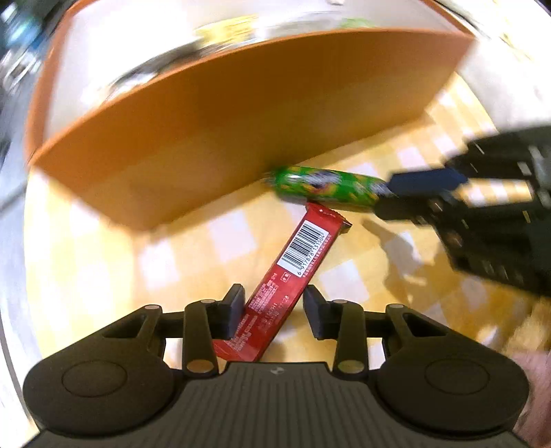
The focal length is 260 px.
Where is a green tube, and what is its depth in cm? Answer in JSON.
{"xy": [326, 187], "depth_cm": 16.3}
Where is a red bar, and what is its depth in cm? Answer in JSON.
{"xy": [293, 268], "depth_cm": 15.4}
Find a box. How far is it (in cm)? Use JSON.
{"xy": [241, 113], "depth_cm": 10.3}
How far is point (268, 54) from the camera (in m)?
0.078
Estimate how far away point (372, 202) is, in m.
0.164
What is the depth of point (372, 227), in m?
0.176
